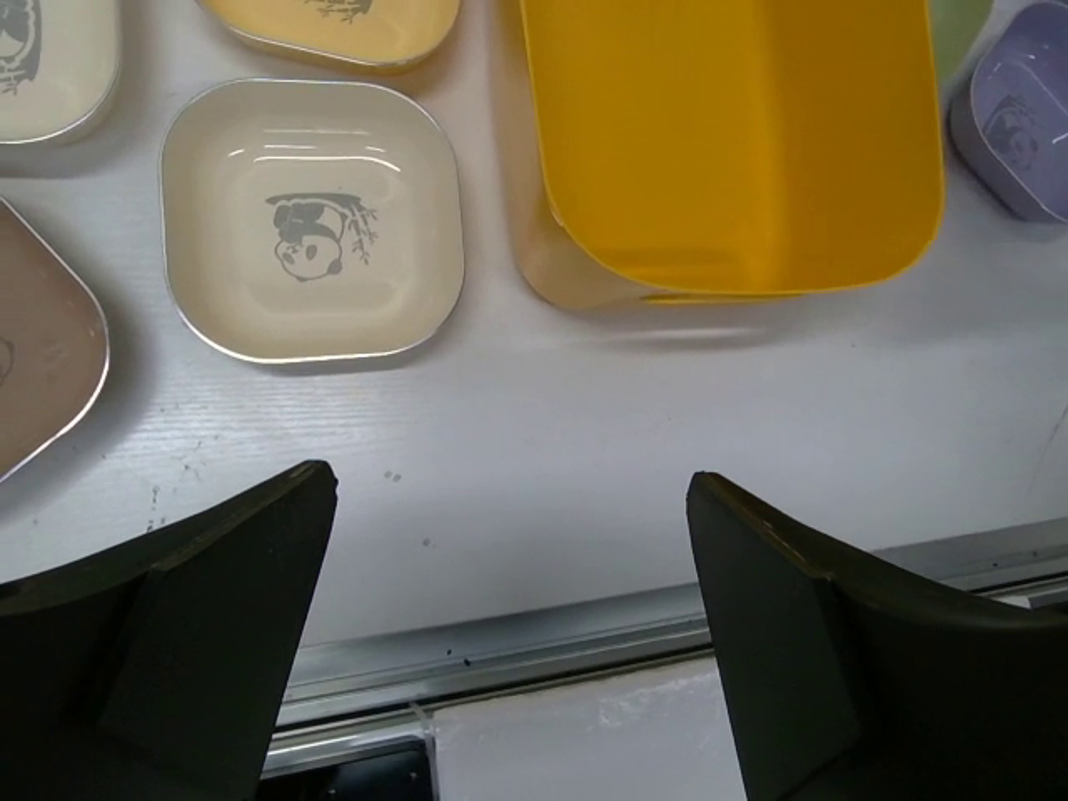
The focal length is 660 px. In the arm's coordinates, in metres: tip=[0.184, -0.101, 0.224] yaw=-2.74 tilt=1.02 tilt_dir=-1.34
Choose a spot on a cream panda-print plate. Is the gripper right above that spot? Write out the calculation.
Cream panda-print plate: at (60, 49)
Going straight down, the gripper lands at: (420, 479)
Error right in the image ≈ -0.189 m
Error up in the image ≈ 0.217 m
Image right, in the arm's axes = (cos(yaw), sin(yaw)) = (cos(-2.74), sin(-2.74)) = (-0.920, -0.391)
Image up, in the arm's axes = (-sin(yaw), cos(yaw)) = (0.391, -0.920)
Move = error right × image right + error up × image up = -0.189 × (-0.920, -0.391) + 0.217 × (0.391, -0.920) = (0.259, -0.126) m
Target = tip + move = (0.184, -0.101) + (0.259, -0.126) = (0.443, -0.227) m
Length of the move = √(0.259² + (-0.126)²) = 0.288 m
Lined up (within 0.02 m)? 0.288 ≥ 0.02, so no
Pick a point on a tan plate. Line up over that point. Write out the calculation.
Tan plate: at (312, 237)
Going straight down, the gripper lands at: (420, 479)
Error right in the image ≈ -0.062 m
Error up in the image ≈ 0.131 m
Image right, in the arm's axes = (cos(yaw), sin(yaw)) = (cos(-2.74), sin(-2.74)) = (-0.920, -0.391)
Image up, in the arm's axes = (-sin(yaw), cos(yaw)) = (0.391, -0.920)
Move = error right × image right + error up × image up = -0.062 × (-0.920, -0.391) + 0.131 × (0.391, -0.920) = (0.108, -0.096) m
Target = tip + move = (0.184, -0.101) + (0.108, -0.096) = (0.292, -0.197) m
Length of the move = √(0.108² + (-0.096)²) = 0.144 m
Lined up already (within 0.02 m)? 0.144 ≥ 0.02, so no
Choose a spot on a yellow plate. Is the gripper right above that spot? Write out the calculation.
Yellow plate: at (372, 34)
Going straight down, the gripper lands at: (420, 479)
Error right in the image ≈ -0.035 m
Error up in the image ≈ 0.252 m
Image right, in the arm's axes = (cos(yaw), sin(yaw)) = (cos(-2.74), sin(-2.74)) = (-0.920, -0.391)
Image up, in the arm's axes = (-sin(yaw), cos(yaw)) = (0.391, -0.920)
Move = error right × image right + error up × image up = -0.035 × (-0.920, -0.391) + 0.252 × (0.391, -0.920) = (0.131, -0.218) m
Target = tip + move = (0.184, -0.101) + (0.131, -0.218) = (0.315, -0.319) m
Length of the move = √(0.131² + (-0.218)²) = 0.254 m
Lined up (within 0.02 m)? 0.254 ≥ 0.02, so no
